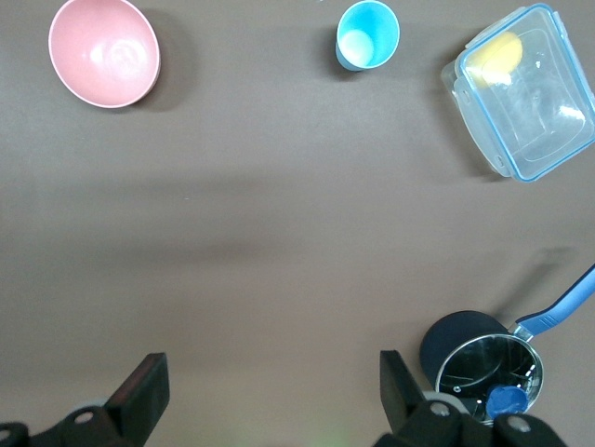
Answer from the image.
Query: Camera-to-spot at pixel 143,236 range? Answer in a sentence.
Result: It's roughly 22.4 inches from the lens.
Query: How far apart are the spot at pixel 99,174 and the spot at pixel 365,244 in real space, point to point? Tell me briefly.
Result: Straight line: 16.9 inches.
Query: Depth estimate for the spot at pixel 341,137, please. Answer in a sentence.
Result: That's 21.5 inches.
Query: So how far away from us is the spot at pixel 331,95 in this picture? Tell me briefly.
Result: Around 20.9 inches.
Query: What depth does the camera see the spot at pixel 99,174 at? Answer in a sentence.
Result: I'd say 21.4 inches.
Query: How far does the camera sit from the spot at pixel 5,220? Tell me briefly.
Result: Maybe 21.8 inches.
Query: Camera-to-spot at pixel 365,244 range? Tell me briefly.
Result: About 23.1 inches from the camera.
